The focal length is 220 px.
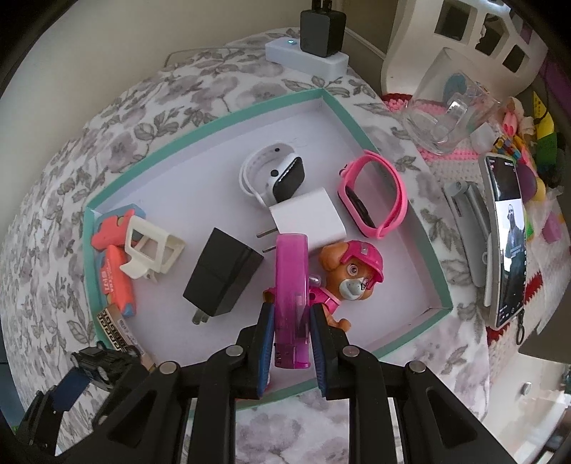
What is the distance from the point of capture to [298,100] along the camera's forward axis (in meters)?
0.181

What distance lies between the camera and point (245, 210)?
0.591 ft

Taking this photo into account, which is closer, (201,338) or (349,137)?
(201,338)

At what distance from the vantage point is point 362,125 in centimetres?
19.7

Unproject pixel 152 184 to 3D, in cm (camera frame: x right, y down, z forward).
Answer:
(-14.6, -7.2, 19.4)

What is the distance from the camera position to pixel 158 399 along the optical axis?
0.049 m

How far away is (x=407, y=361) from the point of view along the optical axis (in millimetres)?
148

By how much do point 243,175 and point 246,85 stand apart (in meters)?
0.164

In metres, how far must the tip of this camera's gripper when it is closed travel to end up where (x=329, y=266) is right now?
0.037

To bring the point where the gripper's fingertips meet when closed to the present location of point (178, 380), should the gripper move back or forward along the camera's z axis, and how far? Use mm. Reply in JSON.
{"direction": "back", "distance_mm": 68}

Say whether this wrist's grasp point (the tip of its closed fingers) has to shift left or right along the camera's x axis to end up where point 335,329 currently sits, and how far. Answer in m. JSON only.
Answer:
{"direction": "right", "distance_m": 0.021}

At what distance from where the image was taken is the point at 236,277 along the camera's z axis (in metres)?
0.131

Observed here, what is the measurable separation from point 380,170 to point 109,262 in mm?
257

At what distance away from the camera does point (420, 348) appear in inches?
5.87

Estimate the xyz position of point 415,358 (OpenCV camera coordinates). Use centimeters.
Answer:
(10.7, 9.0, 14.8)

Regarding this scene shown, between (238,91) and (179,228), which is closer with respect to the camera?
(179,228)

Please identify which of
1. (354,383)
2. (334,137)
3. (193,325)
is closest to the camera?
(354,383)

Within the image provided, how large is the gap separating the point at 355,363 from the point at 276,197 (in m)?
0.123

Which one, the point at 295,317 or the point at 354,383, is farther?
the point at 295,317

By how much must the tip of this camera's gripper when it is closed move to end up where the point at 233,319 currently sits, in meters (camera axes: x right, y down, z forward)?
(-0.045, 0.017, 0.033)

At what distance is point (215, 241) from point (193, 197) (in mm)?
82

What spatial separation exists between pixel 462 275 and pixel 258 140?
0.237 meters

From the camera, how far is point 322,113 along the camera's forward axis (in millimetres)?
197

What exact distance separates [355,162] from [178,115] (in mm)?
230

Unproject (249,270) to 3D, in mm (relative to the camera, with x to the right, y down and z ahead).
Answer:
(-27, 13, 147)

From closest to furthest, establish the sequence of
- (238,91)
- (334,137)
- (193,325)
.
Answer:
(193,325)
(334,137)
(238,91)

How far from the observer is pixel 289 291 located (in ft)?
0.404
